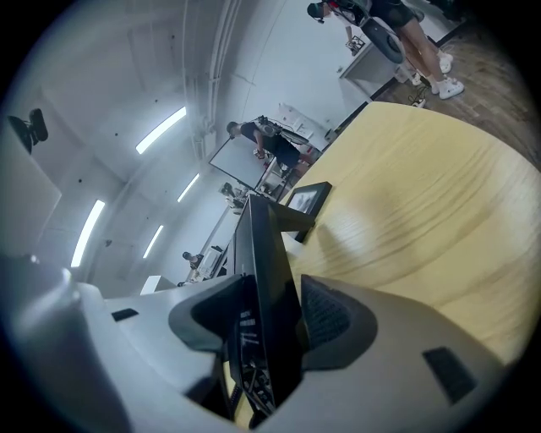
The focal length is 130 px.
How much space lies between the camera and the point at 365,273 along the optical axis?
9.5 centimetres

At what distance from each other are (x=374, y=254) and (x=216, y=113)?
4466 mm

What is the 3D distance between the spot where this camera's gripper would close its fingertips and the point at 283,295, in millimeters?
28

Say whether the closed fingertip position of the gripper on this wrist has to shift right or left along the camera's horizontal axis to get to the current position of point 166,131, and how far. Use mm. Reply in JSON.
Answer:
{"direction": "left", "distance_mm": 2369}

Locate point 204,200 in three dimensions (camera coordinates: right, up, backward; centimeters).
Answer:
(-252.7, 55.9, -453.4)

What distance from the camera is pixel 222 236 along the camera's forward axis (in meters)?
4.616

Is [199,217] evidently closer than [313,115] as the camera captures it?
No

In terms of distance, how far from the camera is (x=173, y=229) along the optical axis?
4024 mm

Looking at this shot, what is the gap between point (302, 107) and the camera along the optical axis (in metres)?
2.186

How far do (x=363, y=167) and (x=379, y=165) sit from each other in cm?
2.9

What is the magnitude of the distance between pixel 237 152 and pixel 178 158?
2.361 meters

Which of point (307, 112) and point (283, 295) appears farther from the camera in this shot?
point (307, 112)

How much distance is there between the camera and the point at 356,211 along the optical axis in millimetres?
143

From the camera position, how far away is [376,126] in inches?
6.39

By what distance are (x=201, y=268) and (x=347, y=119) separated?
12.735 ft

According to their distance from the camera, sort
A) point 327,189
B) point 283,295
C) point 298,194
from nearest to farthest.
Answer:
point 283,295
point 327,189
point 298,194

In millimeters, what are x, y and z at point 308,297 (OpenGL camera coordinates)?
(27, -59, -80)

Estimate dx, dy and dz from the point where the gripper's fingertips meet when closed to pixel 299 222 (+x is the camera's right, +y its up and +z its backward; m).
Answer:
(0.045, 0.042, -0.056)

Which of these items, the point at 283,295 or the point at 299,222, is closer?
the point at 283,295

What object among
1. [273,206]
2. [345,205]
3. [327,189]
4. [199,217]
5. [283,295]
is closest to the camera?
[283,295]

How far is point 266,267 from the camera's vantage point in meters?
0.096

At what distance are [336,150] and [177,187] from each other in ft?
16.474

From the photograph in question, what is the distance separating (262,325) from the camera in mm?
66

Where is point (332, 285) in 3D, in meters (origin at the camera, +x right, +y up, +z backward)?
(0.040, -0.045, -0.071)

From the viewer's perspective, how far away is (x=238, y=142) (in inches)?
85.06

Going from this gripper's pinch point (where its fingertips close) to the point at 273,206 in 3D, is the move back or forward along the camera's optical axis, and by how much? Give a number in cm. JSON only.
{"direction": "forward", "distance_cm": 3.6}

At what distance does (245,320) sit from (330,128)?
3230 millimetres
